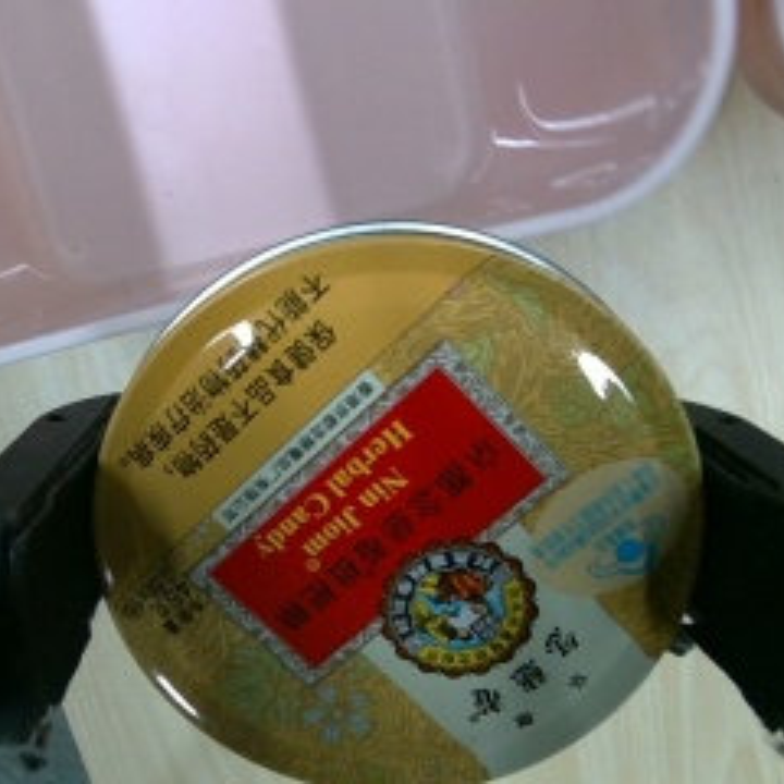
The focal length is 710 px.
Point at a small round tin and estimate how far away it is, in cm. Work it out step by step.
Pixel: (400, 485)
Opposite edges: (99, 501), (697, 501)
Size in pixels = 697 - 99 = 598 px
Actual size ≈ 6.0 cm
Distance = focal length × actual size / size in pixels = 710 × 6.0 / 598 = 7.1 cm
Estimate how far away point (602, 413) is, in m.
0.067
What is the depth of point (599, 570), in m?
0.071
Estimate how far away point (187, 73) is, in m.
0.219
